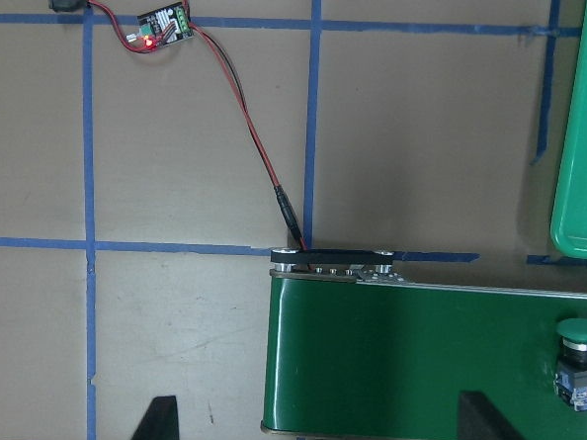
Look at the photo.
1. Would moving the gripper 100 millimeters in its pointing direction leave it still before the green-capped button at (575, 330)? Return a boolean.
true
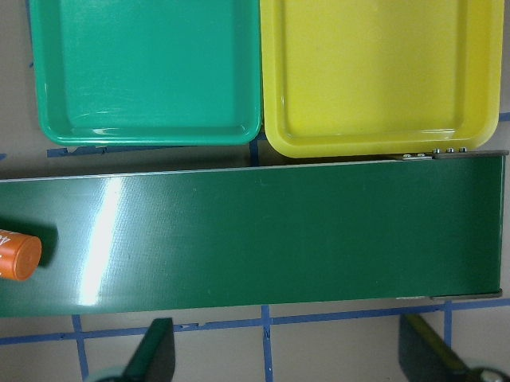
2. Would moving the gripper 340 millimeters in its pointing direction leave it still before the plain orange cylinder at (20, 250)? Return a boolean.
false
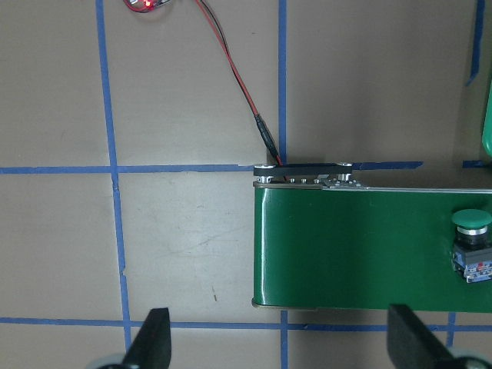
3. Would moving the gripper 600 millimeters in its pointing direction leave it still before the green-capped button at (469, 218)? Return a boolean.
false
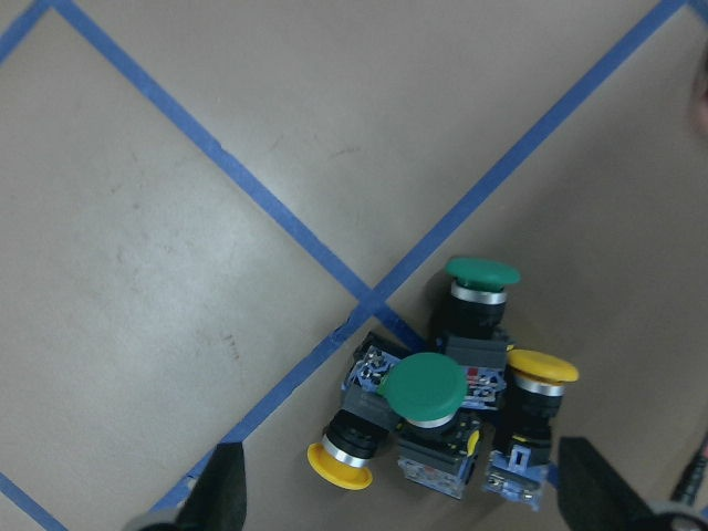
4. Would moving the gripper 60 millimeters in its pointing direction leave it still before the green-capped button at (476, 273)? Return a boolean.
true
